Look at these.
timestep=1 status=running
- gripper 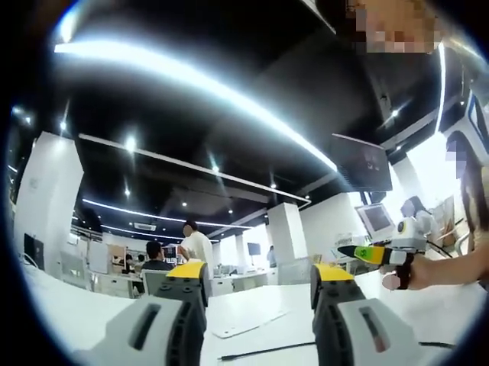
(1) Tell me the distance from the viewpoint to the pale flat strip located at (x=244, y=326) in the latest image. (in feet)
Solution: 1.1 feet
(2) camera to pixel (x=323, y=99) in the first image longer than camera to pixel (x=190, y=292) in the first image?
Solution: yes
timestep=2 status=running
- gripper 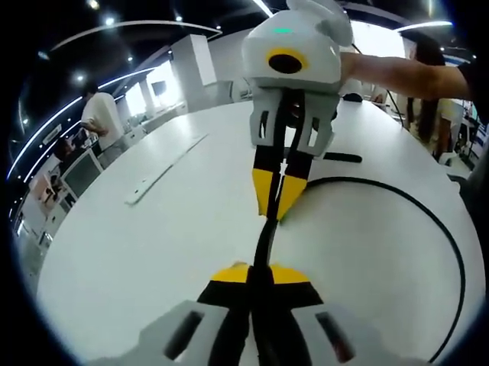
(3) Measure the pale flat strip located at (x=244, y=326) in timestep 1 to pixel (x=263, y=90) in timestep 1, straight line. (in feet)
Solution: 7.7 feet
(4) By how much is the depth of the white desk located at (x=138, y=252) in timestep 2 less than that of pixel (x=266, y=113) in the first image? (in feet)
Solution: 5.4 feet
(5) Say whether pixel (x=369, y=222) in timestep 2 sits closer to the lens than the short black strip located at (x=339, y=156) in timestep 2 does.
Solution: yes
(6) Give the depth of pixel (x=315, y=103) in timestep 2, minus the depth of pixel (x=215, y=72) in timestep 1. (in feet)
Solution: -4.7 feet
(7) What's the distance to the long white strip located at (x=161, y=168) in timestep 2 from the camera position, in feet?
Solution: 1.0 feet
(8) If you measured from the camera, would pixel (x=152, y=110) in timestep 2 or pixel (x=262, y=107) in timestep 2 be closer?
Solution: pixel (x=262, y=107) in timestep 2
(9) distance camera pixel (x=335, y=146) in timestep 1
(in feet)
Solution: 2.7 feet
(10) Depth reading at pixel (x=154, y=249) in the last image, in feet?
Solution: 0.5 feet
